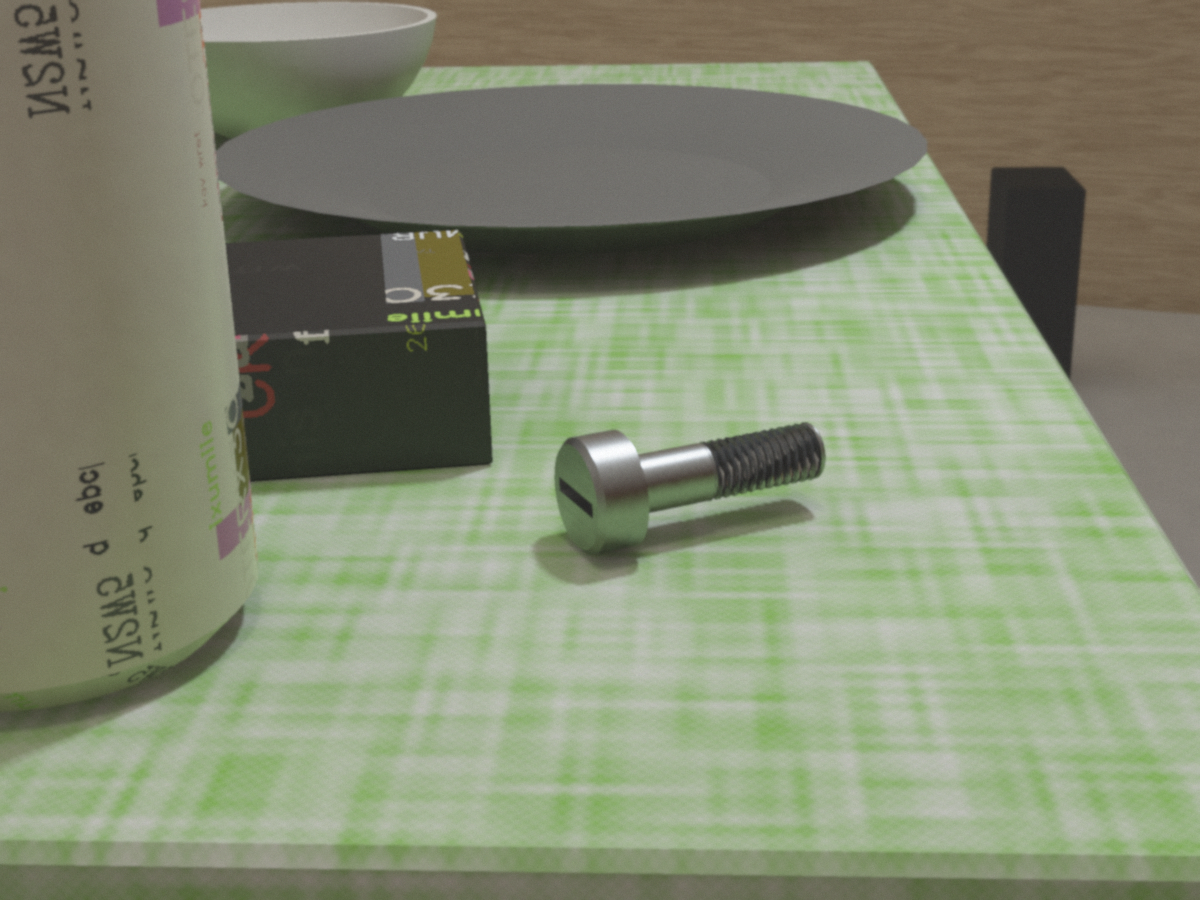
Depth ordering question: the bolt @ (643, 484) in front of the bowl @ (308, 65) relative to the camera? Yes
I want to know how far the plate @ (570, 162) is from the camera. Maybe 534 millimetres.
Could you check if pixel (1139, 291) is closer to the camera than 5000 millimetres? Yes
